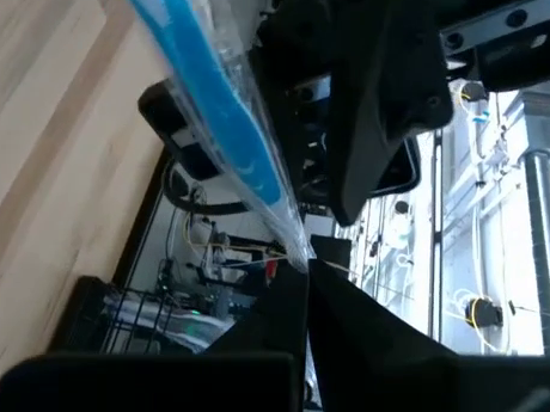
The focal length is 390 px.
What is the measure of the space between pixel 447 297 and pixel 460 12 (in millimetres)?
4393

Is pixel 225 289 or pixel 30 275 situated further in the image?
pixel 225 289

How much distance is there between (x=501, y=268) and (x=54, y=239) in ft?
12.843

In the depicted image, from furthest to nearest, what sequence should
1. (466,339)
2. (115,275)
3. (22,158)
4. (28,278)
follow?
(466,339) → (115,275) → (28,278) → (22,158)

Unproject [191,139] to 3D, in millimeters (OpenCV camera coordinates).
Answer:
(-44, -35, 204)

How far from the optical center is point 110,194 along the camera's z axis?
46.8 cm

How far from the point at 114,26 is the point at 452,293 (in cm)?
430.7

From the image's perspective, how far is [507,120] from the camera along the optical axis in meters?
3.777

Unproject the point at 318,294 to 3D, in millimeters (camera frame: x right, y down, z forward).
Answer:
(9, 19, 85)

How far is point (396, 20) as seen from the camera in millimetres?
134

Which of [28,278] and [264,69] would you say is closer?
[264,69]

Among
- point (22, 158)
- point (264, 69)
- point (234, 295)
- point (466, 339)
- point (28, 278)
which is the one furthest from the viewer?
point (466, 339)

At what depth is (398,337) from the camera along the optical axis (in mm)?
64

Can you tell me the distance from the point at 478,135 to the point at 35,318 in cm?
440.3

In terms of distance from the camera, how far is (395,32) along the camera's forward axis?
13.6cm

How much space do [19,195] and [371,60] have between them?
0.318 m

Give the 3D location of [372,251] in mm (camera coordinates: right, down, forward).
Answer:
(1123, 525, 4515)

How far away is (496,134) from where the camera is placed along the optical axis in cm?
385.0

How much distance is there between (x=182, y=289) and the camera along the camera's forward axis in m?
3.230

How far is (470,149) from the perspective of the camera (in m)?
4.140

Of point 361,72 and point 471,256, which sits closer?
point 361,72

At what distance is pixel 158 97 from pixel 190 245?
3541mm

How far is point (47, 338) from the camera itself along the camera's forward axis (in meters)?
0.390
